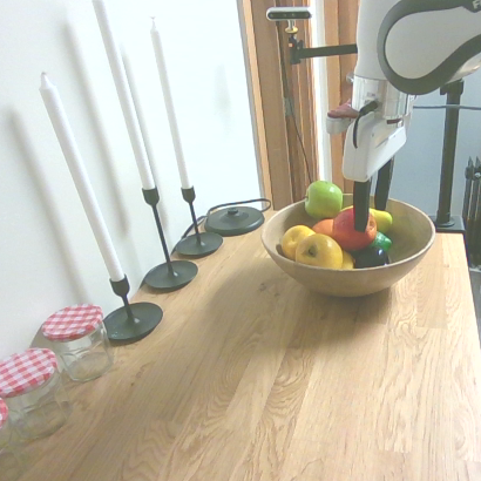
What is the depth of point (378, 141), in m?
0.638
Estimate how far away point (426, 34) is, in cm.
46.9
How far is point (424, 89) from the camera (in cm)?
50.7
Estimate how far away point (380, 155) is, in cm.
65.5
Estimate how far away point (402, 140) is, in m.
0.745
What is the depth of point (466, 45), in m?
0.462
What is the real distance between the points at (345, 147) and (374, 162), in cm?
5.3
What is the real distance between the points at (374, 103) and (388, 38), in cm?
13.1
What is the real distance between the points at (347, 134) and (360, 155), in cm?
3.2
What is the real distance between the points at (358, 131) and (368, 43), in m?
0.113
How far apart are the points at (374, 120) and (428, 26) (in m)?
0.162
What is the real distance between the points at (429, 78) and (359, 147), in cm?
13.6
